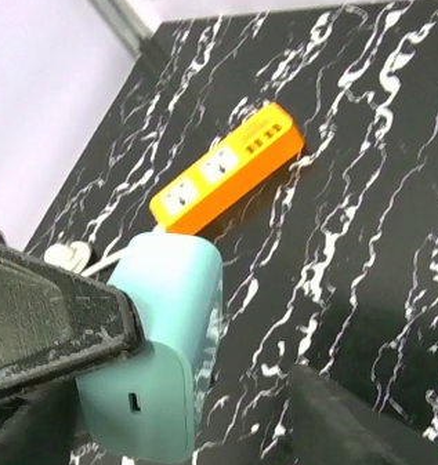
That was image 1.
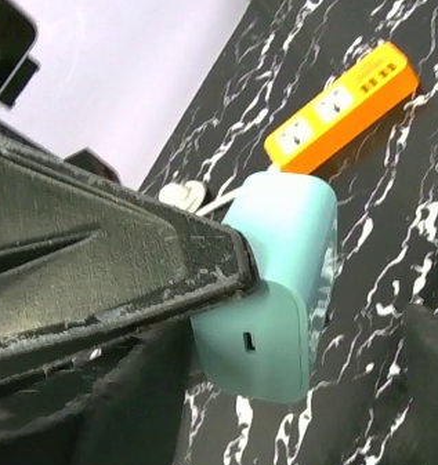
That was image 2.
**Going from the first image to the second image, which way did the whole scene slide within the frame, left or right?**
Right

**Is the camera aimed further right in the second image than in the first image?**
No

